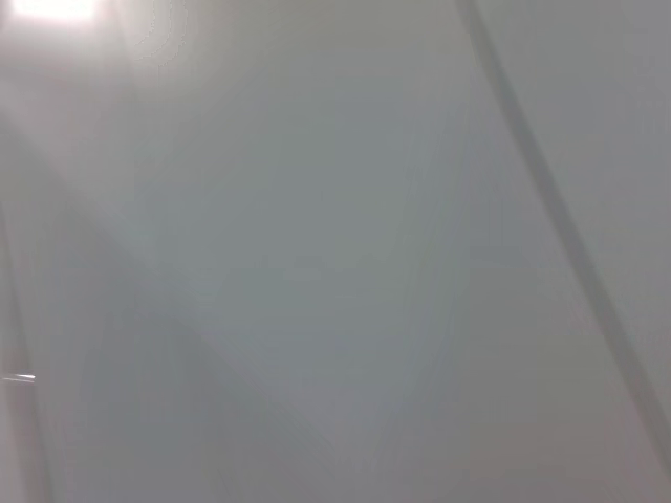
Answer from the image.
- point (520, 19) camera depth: 0.442 m
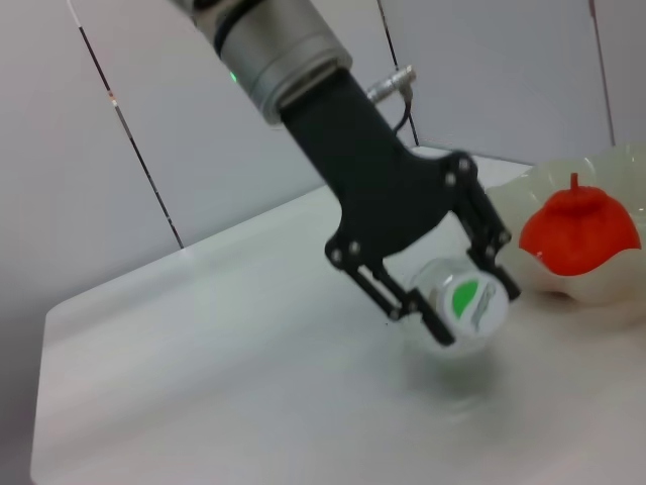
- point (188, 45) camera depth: 0.835 m
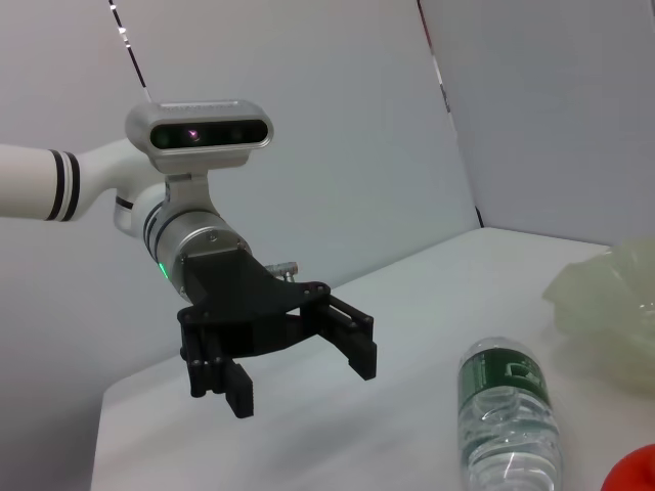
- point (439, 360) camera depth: 0.591 m
